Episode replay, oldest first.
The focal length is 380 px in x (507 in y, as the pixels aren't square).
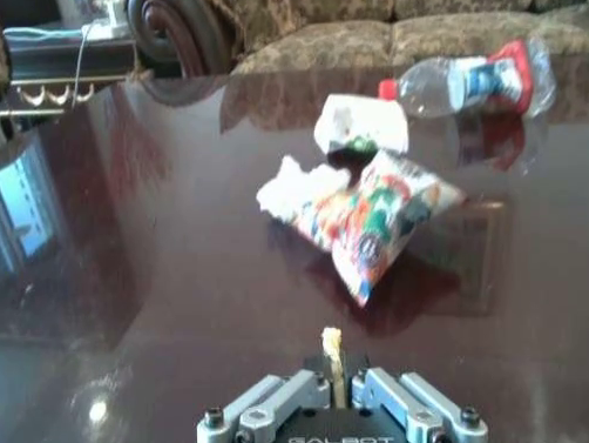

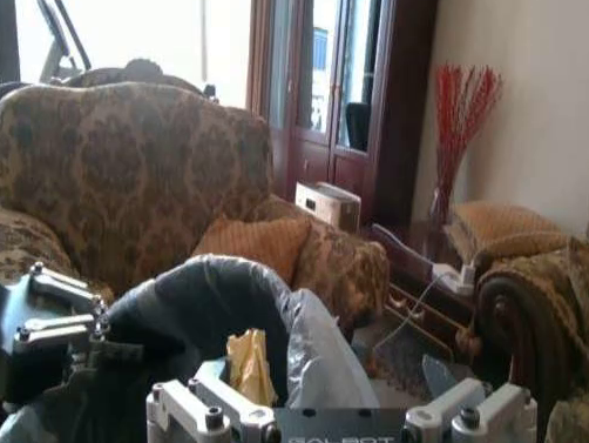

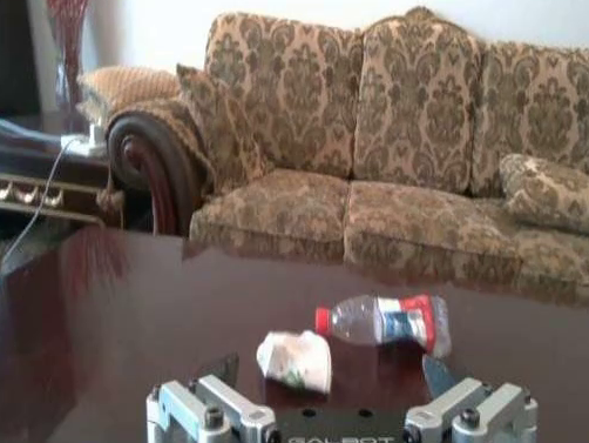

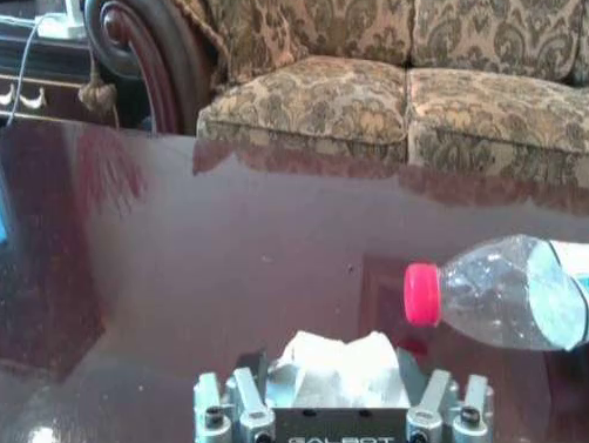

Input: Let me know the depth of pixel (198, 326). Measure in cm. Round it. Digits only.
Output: 30
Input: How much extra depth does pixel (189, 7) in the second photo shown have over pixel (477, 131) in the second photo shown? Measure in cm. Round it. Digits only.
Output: 105
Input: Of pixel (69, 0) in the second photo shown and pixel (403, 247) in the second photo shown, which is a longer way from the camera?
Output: pixel (69, 0) in the second photo shown
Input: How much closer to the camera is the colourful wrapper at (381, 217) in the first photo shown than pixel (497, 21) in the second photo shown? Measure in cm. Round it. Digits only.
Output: 196
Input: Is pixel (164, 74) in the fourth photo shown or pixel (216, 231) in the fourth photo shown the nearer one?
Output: pixel (216, 231) in the fourth photo shown
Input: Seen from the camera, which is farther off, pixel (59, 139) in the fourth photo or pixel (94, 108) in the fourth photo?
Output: pixel (94, 108) in the fourth photo
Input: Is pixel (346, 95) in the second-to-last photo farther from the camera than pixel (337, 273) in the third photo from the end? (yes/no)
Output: yes
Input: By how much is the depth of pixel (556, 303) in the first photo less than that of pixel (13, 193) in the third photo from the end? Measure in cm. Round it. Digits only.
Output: 93
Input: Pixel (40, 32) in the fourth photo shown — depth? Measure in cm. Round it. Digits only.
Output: 122
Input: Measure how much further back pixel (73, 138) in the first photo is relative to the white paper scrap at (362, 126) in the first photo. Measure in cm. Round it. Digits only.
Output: 19
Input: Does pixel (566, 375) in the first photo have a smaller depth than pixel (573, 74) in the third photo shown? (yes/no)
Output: yes
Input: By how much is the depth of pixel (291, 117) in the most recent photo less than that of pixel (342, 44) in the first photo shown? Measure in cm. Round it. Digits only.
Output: 28
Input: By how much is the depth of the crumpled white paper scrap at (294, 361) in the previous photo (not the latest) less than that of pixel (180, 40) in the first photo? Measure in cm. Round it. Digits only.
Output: 77
